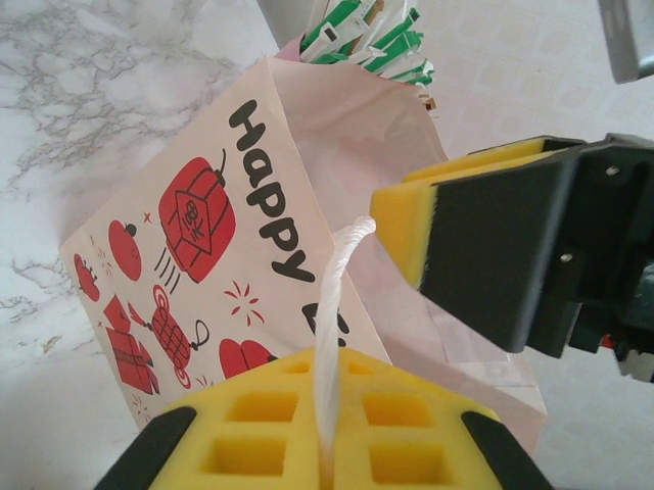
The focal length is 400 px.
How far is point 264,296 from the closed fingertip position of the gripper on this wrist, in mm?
67

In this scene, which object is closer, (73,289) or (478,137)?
(73,289)

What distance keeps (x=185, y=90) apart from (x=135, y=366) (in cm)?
29.9

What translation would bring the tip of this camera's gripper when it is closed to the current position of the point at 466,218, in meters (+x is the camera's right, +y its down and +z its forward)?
(0.041, -0.037, 0.023)

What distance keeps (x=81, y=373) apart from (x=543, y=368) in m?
0.608

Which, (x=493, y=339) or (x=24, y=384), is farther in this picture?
(x=24, y=384)

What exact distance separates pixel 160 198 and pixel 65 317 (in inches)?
6.95

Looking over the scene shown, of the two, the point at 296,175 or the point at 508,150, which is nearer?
the point at 296,175

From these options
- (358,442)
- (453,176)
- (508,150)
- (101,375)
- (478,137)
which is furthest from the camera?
(478,137)

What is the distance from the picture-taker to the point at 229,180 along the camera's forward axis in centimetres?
15.4

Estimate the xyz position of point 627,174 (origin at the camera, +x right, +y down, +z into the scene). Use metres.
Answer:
(0.078, -0.018, 0.102)

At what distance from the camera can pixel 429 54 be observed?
0.536 metres

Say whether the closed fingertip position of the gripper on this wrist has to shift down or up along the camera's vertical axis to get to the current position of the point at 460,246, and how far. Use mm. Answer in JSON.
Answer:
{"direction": "up", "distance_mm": 29}

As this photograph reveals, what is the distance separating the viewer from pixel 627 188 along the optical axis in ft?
0.338

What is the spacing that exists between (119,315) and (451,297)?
224 mm

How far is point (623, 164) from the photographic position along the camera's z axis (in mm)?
101

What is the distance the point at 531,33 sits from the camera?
0.465m

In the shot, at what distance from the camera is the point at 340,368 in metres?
0.078

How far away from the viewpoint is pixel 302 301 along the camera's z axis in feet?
0.470

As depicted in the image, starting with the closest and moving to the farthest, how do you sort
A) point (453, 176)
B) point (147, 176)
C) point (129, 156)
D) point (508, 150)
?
point (453, 176) < point (508, 150) < point (147, 176) < point (129, 156)

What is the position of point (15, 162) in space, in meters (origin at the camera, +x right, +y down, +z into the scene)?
(-0.234, -0.061, 0.299)

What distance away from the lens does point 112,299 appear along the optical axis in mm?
260

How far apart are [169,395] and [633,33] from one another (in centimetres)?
27.6

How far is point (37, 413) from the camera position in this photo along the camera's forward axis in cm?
27.0

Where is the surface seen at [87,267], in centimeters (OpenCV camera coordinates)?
(-16.4, 1.7, 27.3)

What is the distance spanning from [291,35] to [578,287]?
2.078ft

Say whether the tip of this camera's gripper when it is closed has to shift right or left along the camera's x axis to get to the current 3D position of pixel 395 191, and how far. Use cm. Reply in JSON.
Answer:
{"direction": "right", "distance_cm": 2.3}
